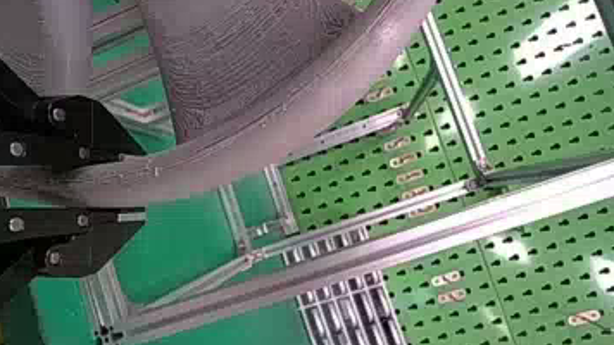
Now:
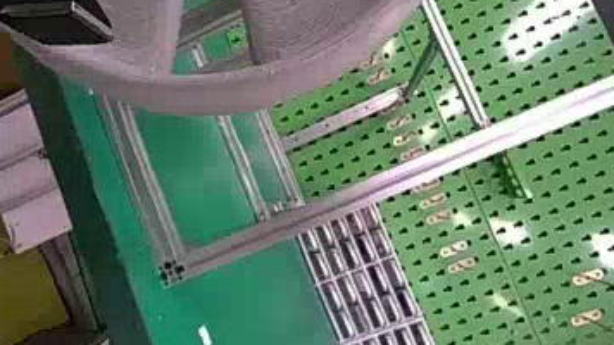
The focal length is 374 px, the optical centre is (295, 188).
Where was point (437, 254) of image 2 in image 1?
[428, 282]
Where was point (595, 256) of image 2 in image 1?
[593, 296]
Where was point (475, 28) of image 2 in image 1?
[482, 50]
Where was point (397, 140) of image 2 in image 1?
[394, 162]
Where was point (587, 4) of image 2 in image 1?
[600, 33]
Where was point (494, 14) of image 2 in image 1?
[503, 37]
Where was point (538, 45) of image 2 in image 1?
[547, 72]
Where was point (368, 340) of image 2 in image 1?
out of view
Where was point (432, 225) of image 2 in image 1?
hidden
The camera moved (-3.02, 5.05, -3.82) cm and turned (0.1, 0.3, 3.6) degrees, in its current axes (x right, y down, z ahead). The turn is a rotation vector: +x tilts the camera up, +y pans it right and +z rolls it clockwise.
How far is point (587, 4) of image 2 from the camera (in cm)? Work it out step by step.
Match in image 1: (600, 33)
Lens distortion: small
Without the rotation = (600, 33) rotated by (-0.1, -0.3, -3.6) degrees = (586, 16)
Disparity in y = 16 - 4 = 12 px
Pixels from centre = 16 - 188 = -172 px
Depth = (focal length * move down - pixels from centre * move ahead) / disparity = (374 * 5.05 - (-172) * (-3.82)) / 12 = (1888.7 - 657.04) / 12 = 1231.66 / 12 = 102.6 cm
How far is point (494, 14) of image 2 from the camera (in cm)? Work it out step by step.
Match in image 1: (503, 37)
Lens distortion: small
Without the rotation = (503, 37) rotated by (-0.1, -0.3, -3.6) degrees = (490, 26)
Disparity in y = 26 - 14 = 12 px
Pixels from centre = 26 - 188 = -162 px
Depth = (focal length * move down - pixels from centre * move ahead) / disparity = (374 * 5.05 - (-162) * (-3.82)) / 12 = (1888.7 - 618.84) / 12 = 1269.86 / 12 = 105.8 cm
